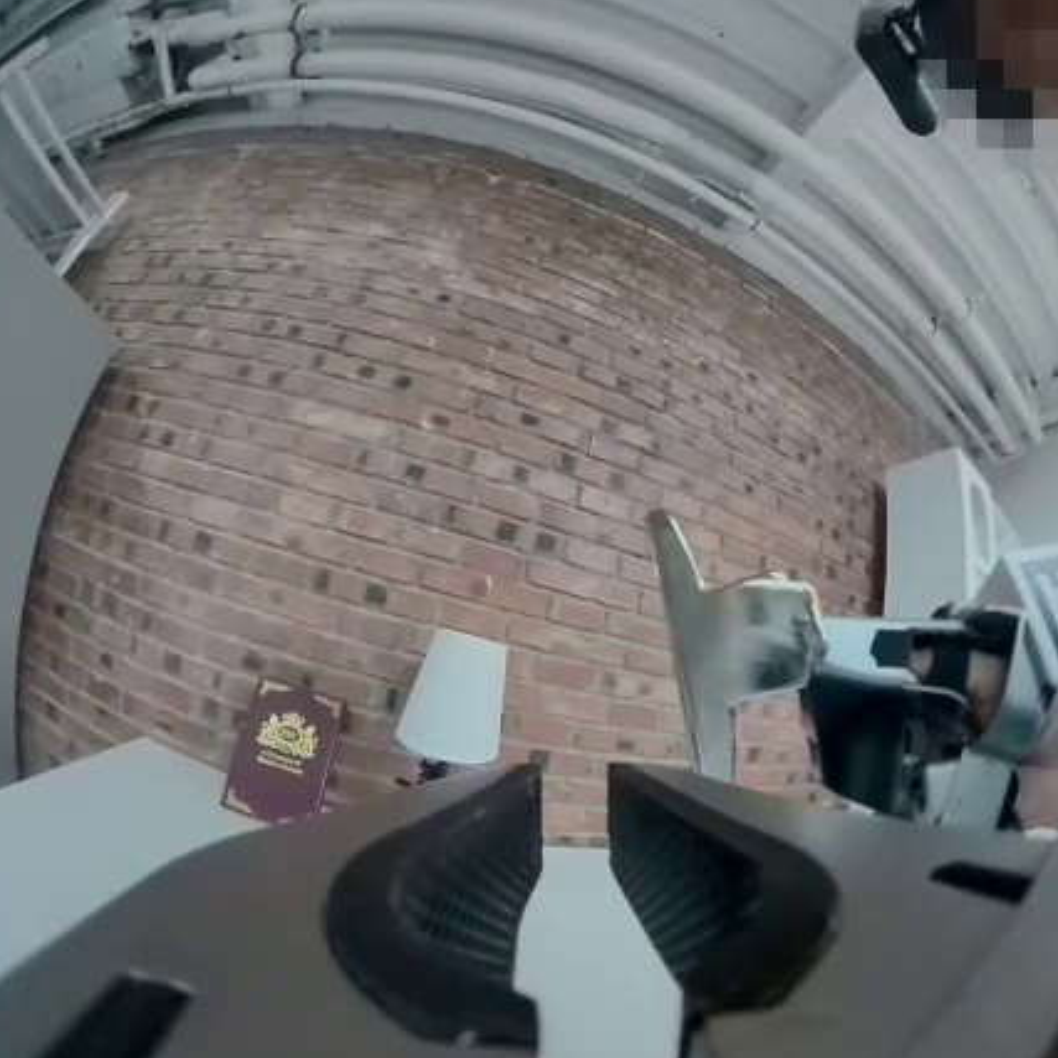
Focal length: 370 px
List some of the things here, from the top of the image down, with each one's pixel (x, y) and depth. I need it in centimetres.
white table lamp: [452, 712]; 48.8 cm
maroon passport: [286, 742]; 48.3 cm

